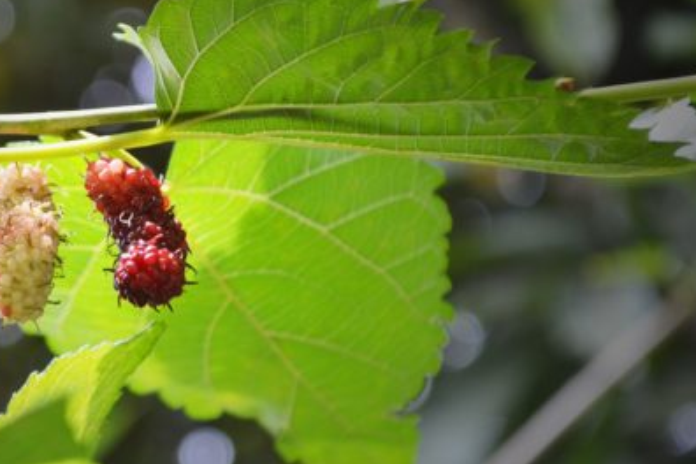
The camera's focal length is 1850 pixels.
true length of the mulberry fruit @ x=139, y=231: 23 millimetres
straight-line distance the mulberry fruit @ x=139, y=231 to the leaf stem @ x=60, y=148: 20 millimetres
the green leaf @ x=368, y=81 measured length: 79 millimetres
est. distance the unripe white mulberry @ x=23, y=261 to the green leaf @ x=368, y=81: 56 millimetres
